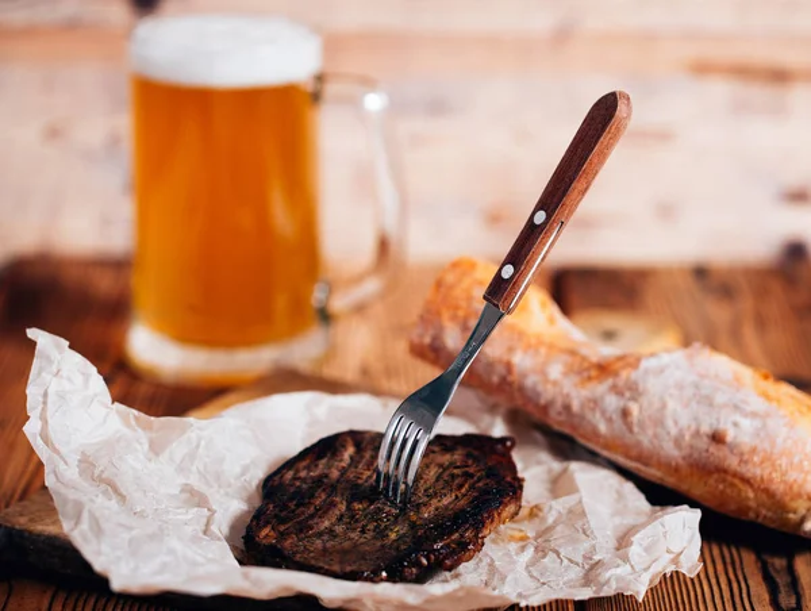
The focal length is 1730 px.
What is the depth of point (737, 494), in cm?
71.7
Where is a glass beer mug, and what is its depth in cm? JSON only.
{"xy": [237, 196], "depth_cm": 86.1}
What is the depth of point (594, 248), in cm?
116.2
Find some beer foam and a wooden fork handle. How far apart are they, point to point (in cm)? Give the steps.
Beer foam: at (225, 50), depth ≈ 83.0 cm
Wooden fork handle: at (560, 198), depth ≈ 68.8 cm
Gap across the image ≈ 16.8 cm
Depth gap = 83.0 - 68.8 = 14.2 cm
Distance = √(gap across the image² + depth gap²) = √(16.8² + 14.2²) = 22.0 cm
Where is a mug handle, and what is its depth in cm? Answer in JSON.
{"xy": [385, 195], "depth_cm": 91.8}
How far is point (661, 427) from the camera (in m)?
0.729
